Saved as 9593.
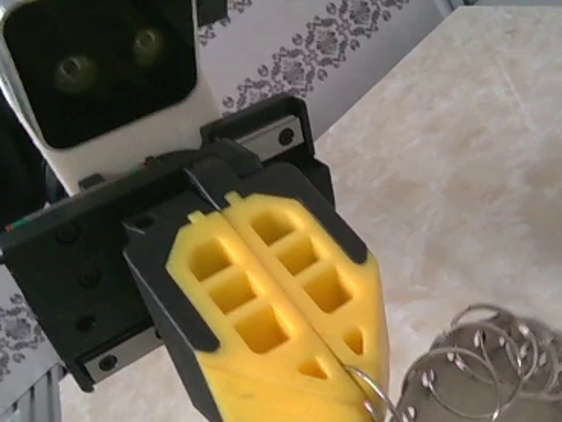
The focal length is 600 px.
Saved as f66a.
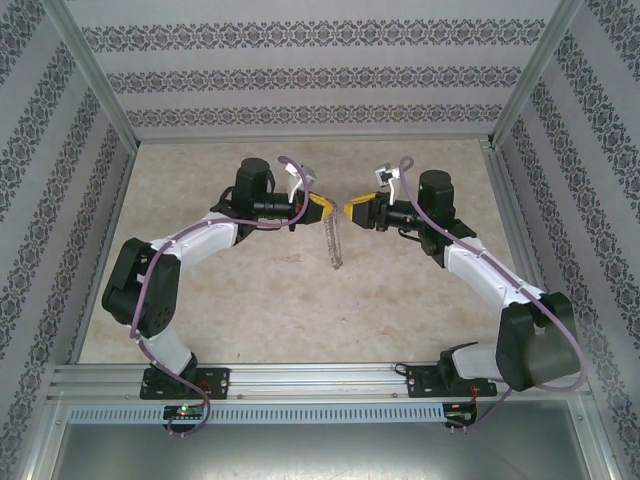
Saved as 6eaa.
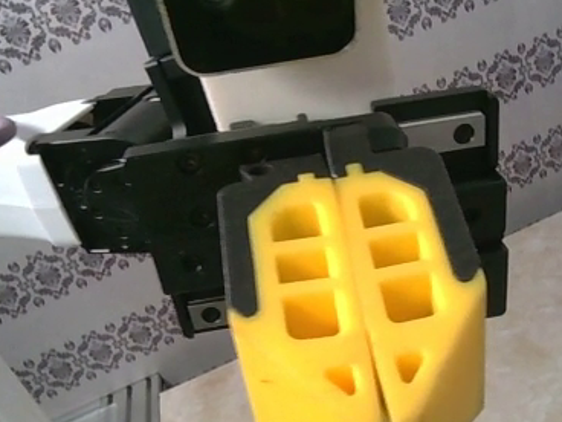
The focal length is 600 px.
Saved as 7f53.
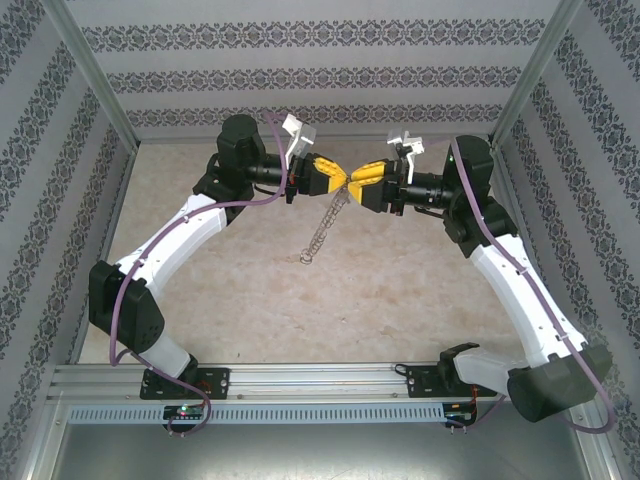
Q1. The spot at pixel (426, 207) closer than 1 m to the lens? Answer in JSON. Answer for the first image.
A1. {"answer": true}

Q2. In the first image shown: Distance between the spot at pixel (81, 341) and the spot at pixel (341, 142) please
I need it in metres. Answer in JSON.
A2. {"answer_m": 0.584}

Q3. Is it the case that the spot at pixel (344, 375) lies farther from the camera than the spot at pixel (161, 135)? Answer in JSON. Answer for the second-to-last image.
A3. {"answer": false}

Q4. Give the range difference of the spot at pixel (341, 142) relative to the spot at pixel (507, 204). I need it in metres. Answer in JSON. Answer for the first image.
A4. {"answer_m": 0.261}

